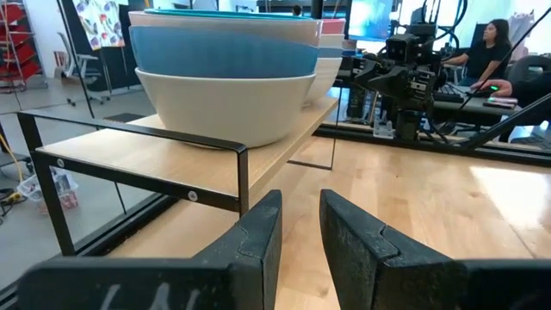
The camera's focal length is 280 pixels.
Q1. From the image, estimate how long the light blue bowl at pixel column 176, row 52 really is.
A1. approx. 14.7 cm

Q2. Could you check which is nearer to the camera, the white bowl at pixel column 238, row 110 or the pink bowl at pixel column 333, row 25?
A2. the white bowl

Q3. Can you estimate how wide the light blue bowl at pixel column 176, row 52 actually is?
A3. approx. 3.0 cm

Q4. Estimate how far from the lens the light blue bowl at pixel column 176, row 52 is.
A4. approx. 19.2 cm

